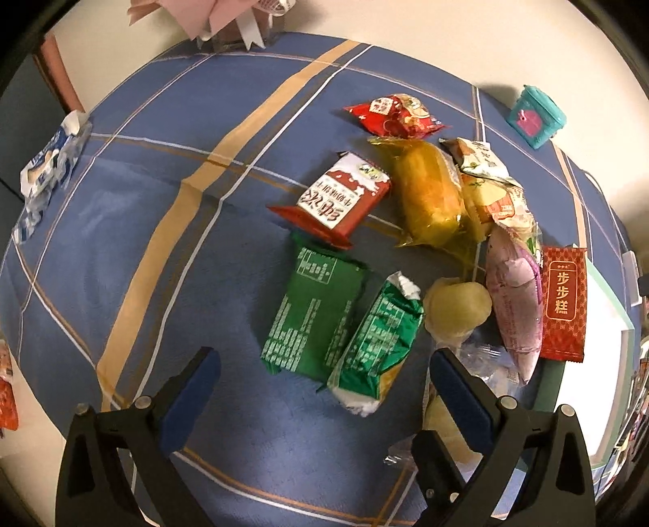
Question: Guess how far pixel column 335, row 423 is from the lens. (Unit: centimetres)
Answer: 13.6 cm.

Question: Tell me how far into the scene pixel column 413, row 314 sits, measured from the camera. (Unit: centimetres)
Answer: 10.7 cm.

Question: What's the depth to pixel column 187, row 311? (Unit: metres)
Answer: 0.148 m.

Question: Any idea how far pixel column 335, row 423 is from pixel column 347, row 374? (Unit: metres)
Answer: 0.061 m.

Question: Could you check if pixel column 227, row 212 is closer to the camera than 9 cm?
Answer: No.

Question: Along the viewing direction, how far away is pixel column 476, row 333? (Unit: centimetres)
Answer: 15.9 cm.

